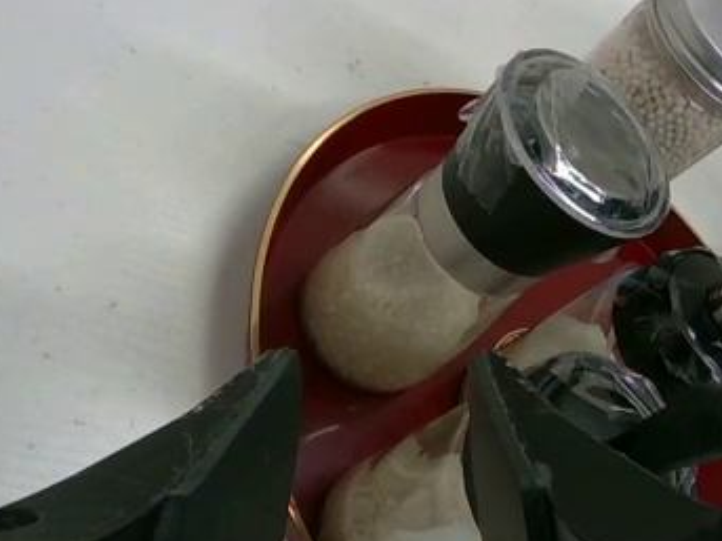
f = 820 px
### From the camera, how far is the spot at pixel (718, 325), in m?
0.248 m.

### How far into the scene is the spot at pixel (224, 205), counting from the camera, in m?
0.325 m.

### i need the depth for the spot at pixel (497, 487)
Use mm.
100 mm.

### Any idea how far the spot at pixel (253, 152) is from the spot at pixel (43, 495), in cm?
27.1 cm.

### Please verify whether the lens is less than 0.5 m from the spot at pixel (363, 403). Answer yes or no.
Yes.

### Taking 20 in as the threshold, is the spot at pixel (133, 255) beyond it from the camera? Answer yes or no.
No.

